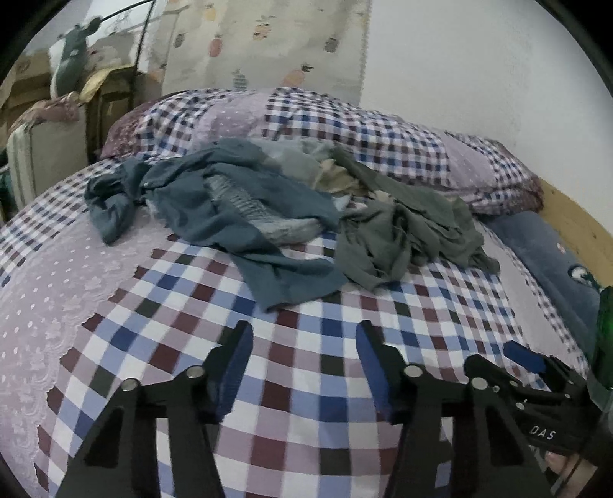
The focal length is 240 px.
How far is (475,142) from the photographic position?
2.431 ft

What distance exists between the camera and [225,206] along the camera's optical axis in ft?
1.112

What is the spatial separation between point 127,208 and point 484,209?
44.06 inches

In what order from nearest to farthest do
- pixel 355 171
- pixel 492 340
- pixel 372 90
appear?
1. pixel 492 340
2. pixel 355 171
3. pixel 372 90

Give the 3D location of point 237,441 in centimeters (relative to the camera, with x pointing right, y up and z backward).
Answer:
(-4.6, -12.4, -12.9)

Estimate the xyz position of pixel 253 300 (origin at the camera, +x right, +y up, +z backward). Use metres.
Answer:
(-0.055, -0.038, -0.259)

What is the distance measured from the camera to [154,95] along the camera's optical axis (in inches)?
34.03

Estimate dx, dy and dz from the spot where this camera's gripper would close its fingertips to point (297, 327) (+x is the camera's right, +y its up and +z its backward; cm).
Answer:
(-0.5, -2.9, -11.1)

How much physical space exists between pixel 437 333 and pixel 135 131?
0.942m

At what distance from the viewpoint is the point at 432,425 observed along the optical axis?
4.7 cm

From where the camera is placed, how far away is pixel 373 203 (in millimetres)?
409

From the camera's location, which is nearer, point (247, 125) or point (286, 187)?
point (286, 187)

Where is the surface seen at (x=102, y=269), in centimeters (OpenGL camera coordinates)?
(-26.1, -0.5, -22.6)

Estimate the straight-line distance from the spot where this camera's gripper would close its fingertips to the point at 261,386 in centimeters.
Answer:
8.2

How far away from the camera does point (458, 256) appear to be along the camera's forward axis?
0.415m

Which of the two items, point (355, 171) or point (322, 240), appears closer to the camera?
point (322, 240)

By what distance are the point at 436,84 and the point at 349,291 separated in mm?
1245

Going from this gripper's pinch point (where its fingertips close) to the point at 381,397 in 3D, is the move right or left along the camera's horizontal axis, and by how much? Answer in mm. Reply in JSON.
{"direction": "right", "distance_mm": 29}

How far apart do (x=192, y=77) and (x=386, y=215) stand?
1.273 meters

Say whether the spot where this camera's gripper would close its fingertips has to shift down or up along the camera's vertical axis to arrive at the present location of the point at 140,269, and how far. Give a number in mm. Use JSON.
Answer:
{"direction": "up", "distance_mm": 31}

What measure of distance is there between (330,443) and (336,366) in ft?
0.261

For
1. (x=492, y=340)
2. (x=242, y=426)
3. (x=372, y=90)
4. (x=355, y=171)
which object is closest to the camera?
(x=242, y=426)

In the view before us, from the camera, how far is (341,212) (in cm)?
43.4

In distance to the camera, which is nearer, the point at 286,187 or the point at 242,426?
the point at 242,426

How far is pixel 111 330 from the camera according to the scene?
165mm

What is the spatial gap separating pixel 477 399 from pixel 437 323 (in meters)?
0.266

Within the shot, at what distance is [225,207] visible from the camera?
338 mm
